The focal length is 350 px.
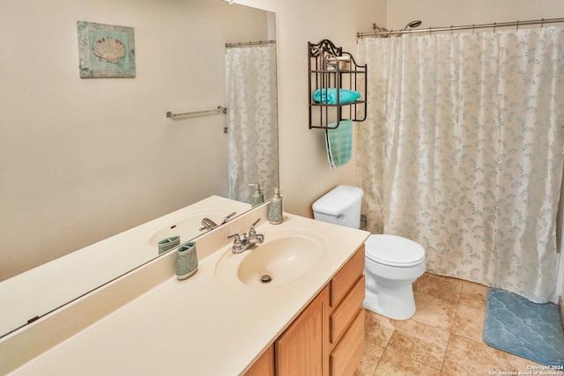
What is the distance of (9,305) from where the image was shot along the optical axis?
89 centimetres

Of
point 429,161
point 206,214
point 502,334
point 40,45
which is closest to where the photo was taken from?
point 40,45

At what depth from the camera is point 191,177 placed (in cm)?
138

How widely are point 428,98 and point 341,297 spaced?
5.78ft

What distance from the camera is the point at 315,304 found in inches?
47.5

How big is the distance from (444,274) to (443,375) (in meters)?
1.07

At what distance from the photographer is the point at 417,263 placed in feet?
6.96

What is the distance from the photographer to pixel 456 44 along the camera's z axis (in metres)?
2.38

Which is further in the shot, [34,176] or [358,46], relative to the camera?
[358,46]

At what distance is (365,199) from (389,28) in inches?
61.7

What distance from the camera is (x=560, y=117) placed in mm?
2188

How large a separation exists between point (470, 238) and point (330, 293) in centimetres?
181

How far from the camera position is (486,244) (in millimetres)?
2602

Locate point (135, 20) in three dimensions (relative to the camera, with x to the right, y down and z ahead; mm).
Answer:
(-470, -536, 1113)

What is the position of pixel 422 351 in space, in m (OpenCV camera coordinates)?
(0.81, 0.95, 2.01)

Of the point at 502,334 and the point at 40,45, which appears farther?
the point at 502,334

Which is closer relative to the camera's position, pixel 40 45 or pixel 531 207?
pixel 40 45

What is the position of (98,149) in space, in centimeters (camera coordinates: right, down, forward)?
(-55, -12, 104)

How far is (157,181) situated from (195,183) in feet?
0.60

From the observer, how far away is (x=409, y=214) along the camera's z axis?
2.78m

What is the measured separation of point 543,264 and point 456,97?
4.23 feet

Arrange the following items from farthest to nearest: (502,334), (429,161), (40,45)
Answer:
(429,161)
(502,334)
(40,45)

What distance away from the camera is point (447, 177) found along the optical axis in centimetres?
261
